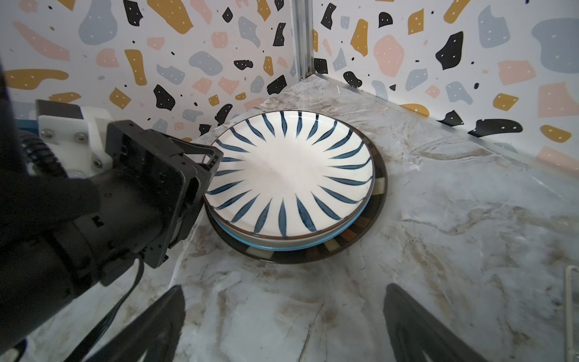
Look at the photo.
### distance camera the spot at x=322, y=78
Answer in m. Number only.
0.475

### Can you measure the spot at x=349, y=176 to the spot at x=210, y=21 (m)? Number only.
0.354

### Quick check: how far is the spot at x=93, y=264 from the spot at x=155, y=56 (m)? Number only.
0.347

